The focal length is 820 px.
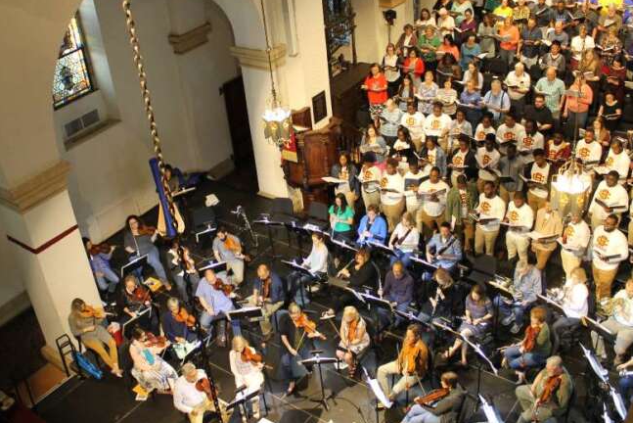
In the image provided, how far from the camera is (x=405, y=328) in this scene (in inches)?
450

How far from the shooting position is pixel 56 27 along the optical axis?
993cm

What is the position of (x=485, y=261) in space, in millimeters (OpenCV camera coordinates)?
(2267, 674, 11067)

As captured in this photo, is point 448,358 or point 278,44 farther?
point 278,44

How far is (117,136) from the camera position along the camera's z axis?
1413cm

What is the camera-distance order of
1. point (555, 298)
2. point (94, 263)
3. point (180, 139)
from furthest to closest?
point (180, 139), point (94, 263), point (555, 298)

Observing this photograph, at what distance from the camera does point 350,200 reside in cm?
1359

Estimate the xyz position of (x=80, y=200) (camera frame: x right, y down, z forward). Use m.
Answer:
(-4.03, -0.19, 13.86)

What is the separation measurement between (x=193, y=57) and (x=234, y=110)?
1.66 meters

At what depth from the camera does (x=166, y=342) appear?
35.3ft

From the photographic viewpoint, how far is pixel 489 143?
12809 mm

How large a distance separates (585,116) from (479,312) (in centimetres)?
535

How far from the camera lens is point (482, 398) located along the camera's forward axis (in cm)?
944

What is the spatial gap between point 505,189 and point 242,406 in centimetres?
521

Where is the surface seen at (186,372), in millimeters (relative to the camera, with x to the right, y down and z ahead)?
(-1532, 1893, 9615)

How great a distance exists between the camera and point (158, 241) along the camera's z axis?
13.6 m

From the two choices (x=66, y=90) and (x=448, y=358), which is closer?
(x=448, y=358)

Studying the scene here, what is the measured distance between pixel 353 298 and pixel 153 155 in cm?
539

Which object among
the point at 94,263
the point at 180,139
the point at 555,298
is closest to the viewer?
the point at 555,298

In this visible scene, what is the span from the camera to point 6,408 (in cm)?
1051

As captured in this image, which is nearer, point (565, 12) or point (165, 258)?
point (165, 258)

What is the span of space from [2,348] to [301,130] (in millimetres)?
6016

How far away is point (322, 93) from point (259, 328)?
4926 mm
